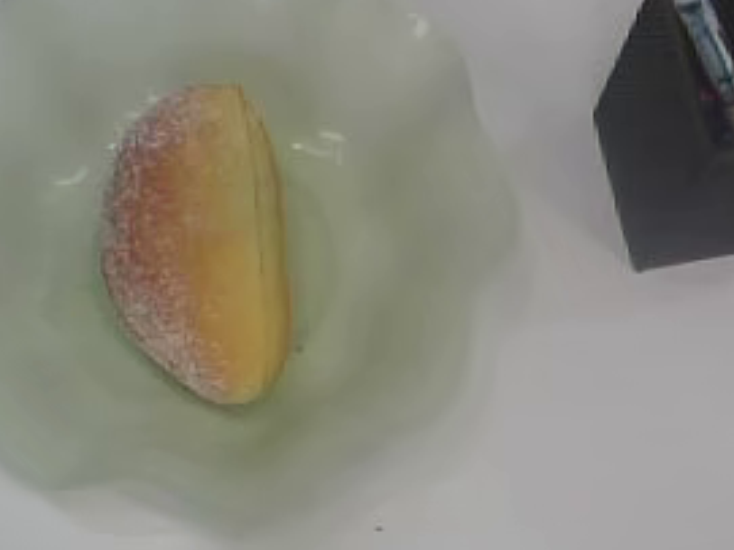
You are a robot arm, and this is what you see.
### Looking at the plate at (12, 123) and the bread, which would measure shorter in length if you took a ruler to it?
The bread

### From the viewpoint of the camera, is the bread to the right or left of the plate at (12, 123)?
Right

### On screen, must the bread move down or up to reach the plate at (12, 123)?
Up

